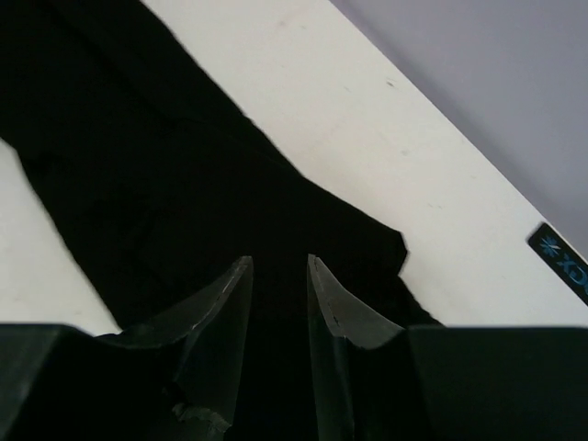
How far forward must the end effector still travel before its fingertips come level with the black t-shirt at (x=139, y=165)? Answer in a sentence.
The along-axis distance from the fingertips to the black t-shirt at (x=139, y=165) works out to 5.6 inches.
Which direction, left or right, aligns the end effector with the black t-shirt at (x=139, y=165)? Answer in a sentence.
For alignment with the black t-shirt at (x=139, y=165), the direction of travel is left.
